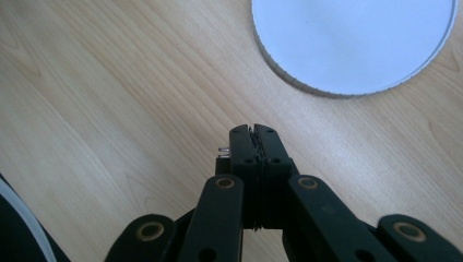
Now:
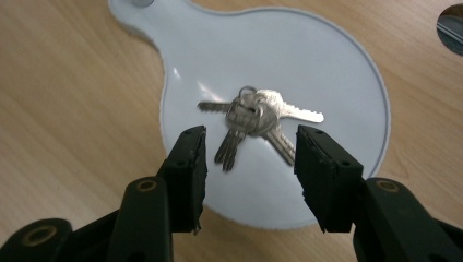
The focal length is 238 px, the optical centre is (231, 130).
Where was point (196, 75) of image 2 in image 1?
out of view
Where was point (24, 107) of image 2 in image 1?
out of view
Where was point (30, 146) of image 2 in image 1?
[137, 20]
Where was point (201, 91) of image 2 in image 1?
out of view
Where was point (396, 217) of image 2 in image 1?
on the gripper
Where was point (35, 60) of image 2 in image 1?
out of view
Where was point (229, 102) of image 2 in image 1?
out of view
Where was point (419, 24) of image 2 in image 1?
out of view
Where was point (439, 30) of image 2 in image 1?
out of view
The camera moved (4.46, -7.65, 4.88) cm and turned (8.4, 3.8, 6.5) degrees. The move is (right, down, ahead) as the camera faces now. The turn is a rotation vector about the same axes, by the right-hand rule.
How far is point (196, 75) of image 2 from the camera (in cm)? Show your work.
Match in image 1: out of view, so can't triangulate
Depth ≈ 18.5 cm
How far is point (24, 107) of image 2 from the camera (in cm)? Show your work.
Match in image 1: out of view, so can't triangulate
Depth ≈ 19.9 cm
